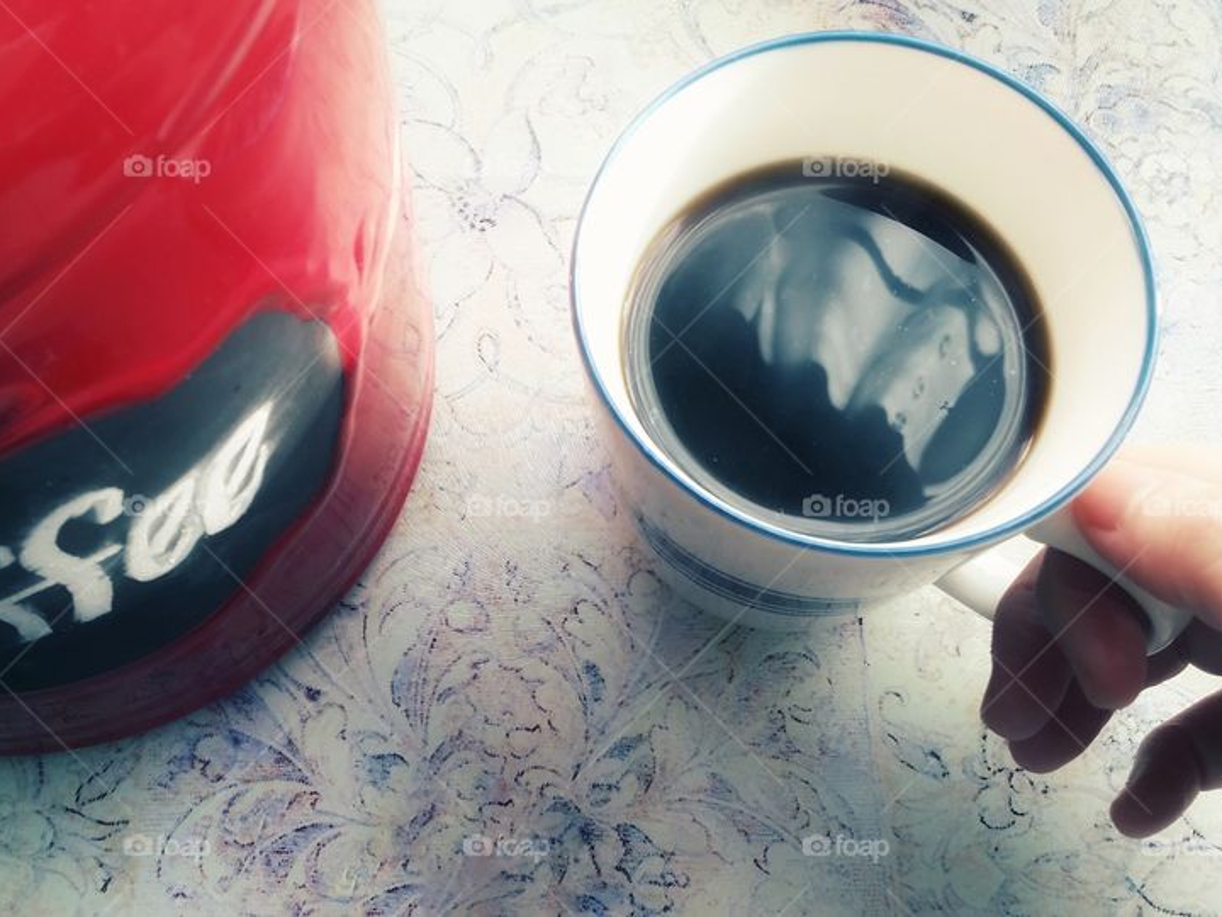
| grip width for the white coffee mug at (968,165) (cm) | 8.5 |
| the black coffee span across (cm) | 6.9 |
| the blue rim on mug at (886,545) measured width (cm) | 8.2 |
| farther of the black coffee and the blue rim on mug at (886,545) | black coffee |
